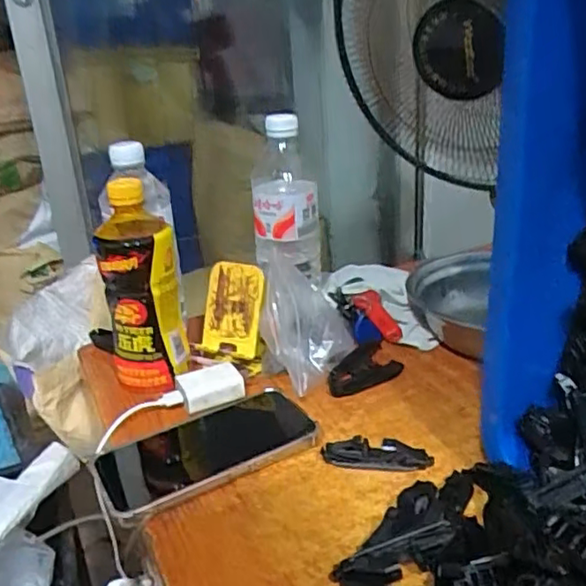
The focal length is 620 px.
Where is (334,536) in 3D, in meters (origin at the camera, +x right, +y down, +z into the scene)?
(0.027, 0.158, 0.403)

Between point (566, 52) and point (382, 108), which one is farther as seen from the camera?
point (382, 108)

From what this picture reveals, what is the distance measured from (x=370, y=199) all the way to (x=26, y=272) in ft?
2.95

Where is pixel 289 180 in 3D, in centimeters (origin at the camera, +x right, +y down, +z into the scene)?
(-0.4, -11.3, 61.9)

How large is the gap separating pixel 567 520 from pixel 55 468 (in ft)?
2.00

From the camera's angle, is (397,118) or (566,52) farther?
(397,118)

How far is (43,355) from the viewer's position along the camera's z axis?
0.86m

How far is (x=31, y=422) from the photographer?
100.4 centimetres

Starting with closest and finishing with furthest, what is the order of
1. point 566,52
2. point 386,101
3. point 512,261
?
1. point 566,52
2. point 512,261
3. point 386,101

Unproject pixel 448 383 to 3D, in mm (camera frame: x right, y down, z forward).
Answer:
(142, 82, 563)

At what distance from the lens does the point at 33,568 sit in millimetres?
744

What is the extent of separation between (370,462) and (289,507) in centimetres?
6.9

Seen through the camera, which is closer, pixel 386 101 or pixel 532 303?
pixel 532 303

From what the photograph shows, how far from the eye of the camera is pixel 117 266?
0.52 meters

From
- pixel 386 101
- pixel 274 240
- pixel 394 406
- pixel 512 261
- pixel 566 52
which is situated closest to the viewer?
pixel 566 52

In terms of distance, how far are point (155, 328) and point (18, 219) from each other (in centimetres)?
128.2

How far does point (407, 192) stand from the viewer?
1.38 m

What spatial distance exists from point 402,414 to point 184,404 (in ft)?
0.61

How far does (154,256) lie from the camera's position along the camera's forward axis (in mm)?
516

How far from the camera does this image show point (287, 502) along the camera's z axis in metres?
0.44

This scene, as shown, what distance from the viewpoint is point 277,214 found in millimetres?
625

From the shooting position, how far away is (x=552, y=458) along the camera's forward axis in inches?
15.28

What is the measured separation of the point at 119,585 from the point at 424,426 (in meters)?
0.32
